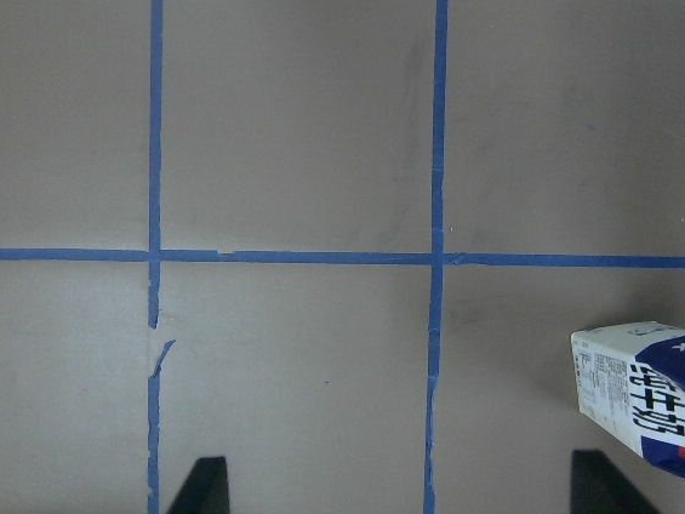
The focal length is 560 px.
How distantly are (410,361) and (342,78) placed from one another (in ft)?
0.821

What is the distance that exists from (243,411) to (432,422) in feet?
0.544

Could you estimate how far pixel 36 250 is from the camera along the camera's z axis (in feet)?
1.620

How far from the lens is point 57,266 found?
494 millimetres

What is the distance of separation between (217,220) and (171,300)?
0.080 m

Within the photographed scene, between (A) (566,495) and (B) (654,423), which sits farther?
(A) (566,495)

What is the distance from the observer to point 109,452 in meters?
0.500

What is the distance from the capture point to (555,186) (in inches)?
18.87

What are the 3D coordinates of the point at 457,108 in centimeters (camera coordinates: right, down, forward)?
(9.8, -12.6, 47.9)

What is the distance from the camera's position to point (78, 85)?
0.487 m

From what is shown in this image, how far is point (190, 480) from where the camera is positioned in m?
0.131

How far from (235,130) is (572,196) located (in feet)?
0.964

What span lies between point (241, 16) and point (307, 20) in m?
0.055

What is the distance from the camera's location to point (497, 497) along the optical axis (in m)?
0.491

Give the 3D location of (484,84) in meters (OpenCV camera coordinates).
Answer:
(0.120, -0.147, 0.477)

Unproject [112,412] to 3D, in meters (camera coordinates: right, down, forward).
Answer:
(-0.202, 0.137, 0.498)

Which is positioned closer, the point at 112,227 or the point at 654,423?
the point at 654,423

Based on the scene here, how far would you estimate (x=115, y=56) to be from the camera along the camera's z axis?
1.590ft

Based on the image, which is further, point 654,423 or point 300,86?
point 300,86

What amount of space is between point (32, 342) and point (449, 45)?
44.2 centimetres

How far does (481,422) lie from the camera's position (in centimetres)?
48.9
